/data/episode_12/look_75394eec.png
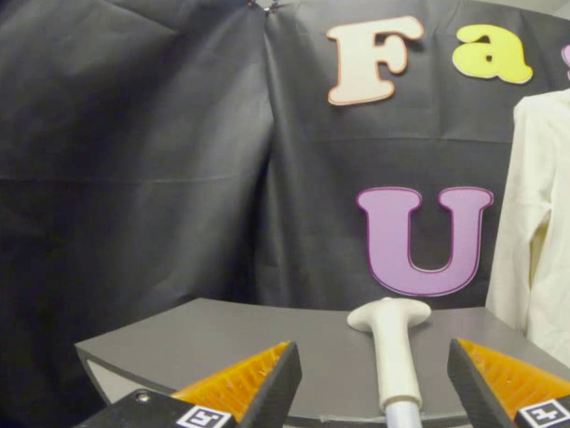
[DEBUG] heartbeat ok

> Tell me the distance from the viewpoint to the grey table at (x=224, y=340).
roughly 14 inches
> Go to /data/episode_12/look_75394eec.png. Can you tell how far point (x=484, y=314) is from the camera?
roughly 14 inches
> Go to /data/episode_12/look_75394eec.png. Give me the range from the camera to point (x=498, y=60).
roughly 23 inches
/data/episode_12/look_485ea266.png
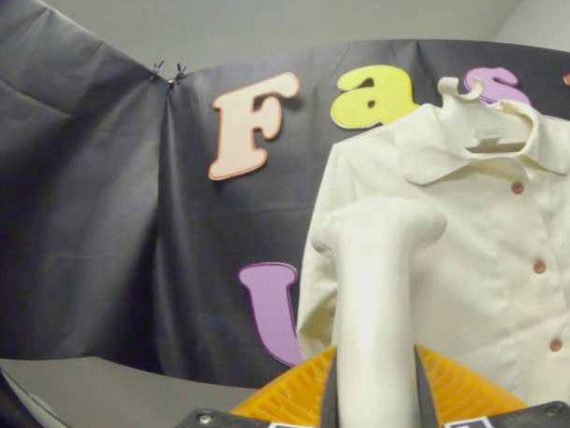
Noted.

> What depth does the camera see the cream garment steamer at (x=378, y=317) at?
roughly 5 inches
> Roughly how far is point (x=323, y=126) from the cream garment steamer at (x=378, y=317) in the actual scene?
roughly 28 inches
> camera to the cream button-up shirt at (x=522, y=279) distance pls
roughly 9 inches
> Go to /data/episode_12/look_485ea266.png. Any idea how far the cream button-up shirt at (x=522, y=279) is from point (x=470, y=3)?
roughly 92 inches
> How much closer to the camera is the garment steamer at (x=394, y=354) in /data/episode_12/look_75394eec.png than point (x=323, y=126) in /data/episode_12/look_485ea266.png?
20 inches
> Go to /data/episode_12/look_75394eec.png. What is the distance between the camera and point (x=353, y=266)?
roughly 29 inches
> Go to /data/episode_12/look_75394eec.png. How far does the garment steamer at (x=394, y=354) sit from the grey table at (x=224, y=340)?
roughly 8 inches
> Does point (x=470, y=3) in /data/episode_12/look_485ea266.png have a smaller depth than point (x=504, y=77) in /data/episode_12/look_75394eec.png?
no
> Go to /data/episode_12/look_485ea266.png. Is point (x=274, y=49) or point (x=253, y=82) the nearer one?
point (x=253, y=82)
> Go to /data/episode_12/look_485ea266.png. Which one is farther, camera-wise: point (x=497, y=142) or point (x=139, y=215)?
point (x=139, y=215)
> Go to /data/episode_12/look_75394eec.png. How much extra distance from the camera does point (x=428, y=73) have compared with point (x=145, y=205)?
roughly 4 inches
